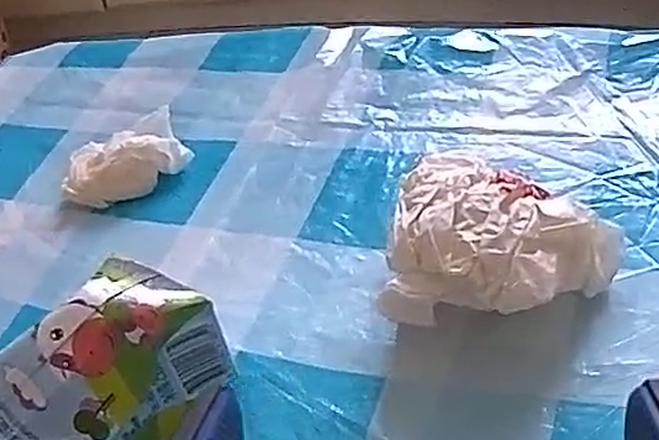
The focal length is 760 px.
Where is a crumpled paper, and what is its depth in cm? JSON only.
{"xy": [497, 250], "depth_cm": 22.8}
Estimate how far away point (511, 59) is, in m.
0.36
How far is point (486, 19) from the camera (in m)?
1.20
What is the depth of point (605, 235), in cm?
24.8
